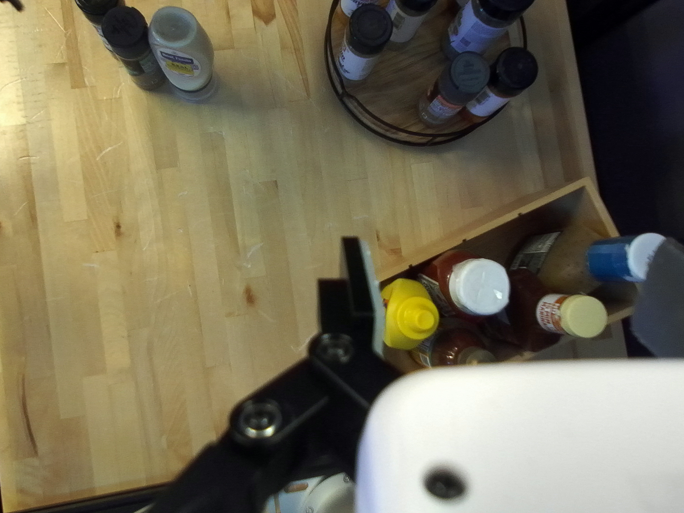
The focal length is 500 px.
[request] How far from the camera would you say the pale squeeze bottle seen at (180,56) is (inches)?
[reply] I'd say 18.7 inches.
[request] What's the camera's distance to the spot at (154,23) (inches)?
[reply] The depth is 17.9 inches.
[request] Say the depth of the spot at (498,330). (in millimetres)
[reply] The depth is 533 millimetres.
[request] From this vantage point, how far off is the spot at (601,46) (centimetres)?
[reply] Close to 84.9 centimetres.
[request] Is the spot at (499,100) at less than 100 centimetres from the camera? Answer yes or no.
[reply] yes
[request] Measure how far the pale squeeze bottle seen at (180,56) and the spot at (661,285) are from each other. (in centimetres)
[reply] 45.7 centimetres
